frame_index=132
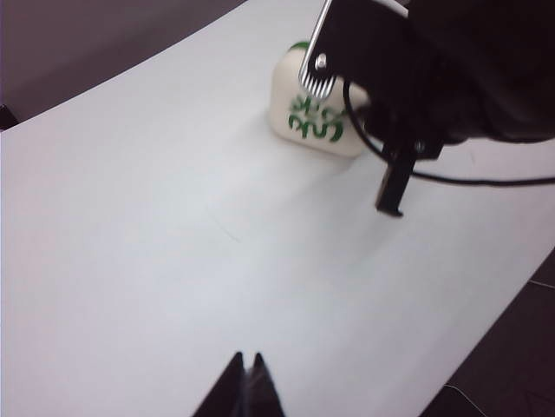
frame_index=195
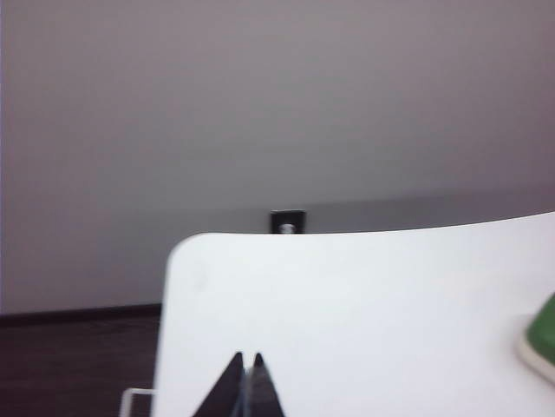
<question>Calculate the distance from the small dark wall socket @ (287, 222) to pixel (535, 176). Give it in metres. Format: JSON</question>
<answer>{"value_m": 0.610}</answer>
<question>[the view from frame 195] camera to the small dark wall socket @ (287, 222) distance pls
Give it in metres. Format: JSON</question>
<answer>{"value_m": 0.971}</answer>
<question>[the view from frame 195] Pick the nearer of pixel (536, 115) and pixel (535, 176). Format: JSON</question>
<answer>{"value": "pixel (536, 115)"}</answer>
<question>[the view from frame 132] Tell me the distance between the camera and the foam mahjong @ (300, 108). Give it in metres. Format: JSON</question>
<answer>{"value_m": 0.348}</answer>
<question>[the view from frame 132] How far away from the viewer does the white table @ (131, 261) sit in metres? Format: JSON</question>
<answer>{"value_m": 0.336}</answer>
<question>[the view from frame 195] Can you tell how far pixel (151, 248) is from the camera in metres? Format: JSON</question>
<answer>{"value_m": 0.993}</answer>
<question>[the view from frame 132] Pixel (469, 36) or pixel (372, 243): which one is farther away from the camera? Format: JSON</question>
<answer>{"value": "pixel (372, 243)"}</answer>
